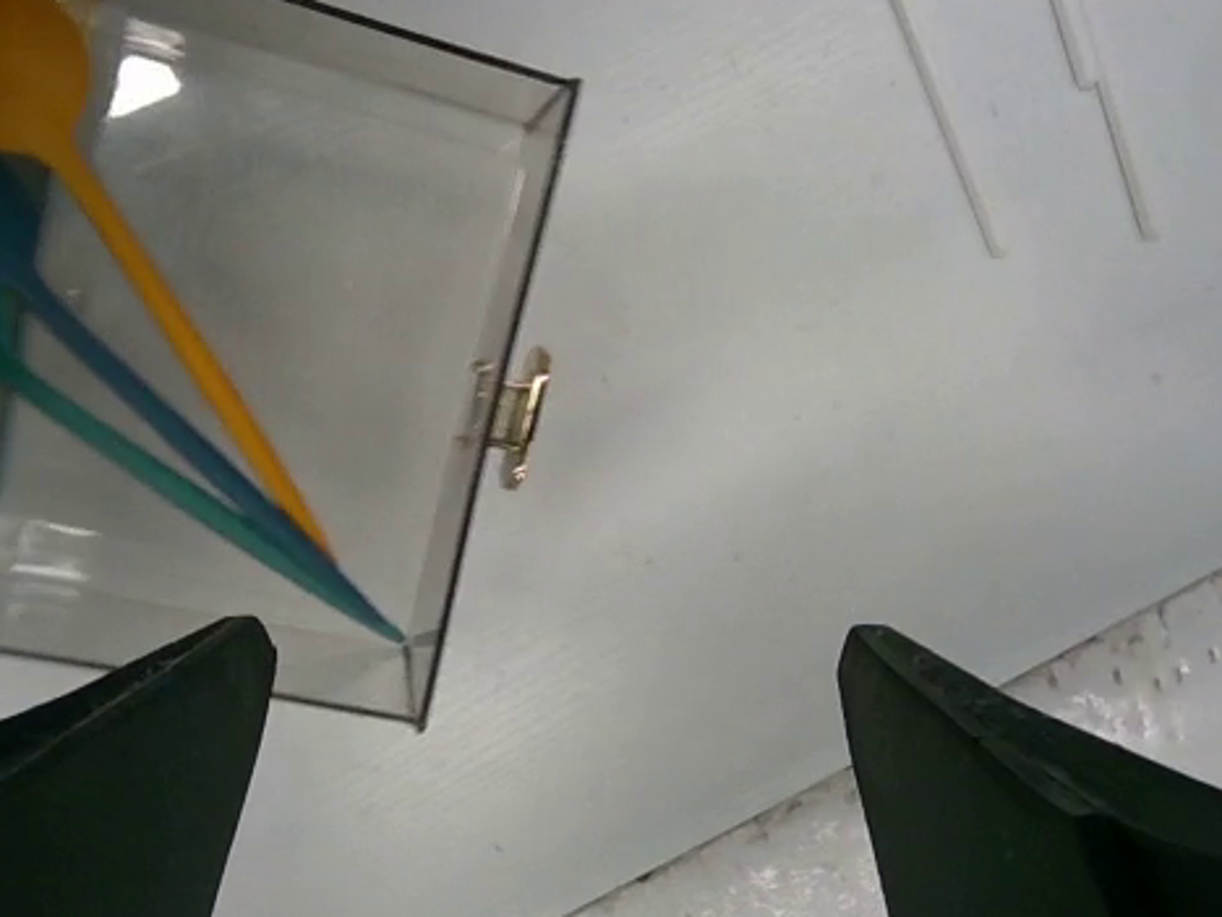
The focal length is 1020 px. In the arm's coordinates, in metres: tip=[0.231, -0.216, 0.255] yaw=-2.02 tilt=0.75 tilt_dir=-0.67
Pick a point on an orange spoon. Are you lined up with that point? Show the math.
Orange spoon: at (3, 53)
Going straight down, the gripper lands at: (455, 476)
Offset right in the image ~ -0.114 m
Offset up in the image ~ 0.117 m
Image right, in the arm's axes = (cos(yaw), sin(yaw)) = (cos(-2.02), sin(-2.02)) = (-0.434, -0.901)
Image up, in the arm's axes = (-sin(yaw), cos(yaw)) = (0.901, -0.434)
Move = offset right * image right + offset up * image up = -0.114 * (-0.434, -0.901) + 0.117 * (0.901, -0.434) = (0.155, 0.052) m
New position = tip + move = (0.231, -0.216) + (0.155, 0.052) = (0.386, -0.164) m
Distance to move = sqrt(0.155**2 + 0.052**2) = 0.163 m
Lined up (within 0.02 m)? 0.163 >= 0.02, so no
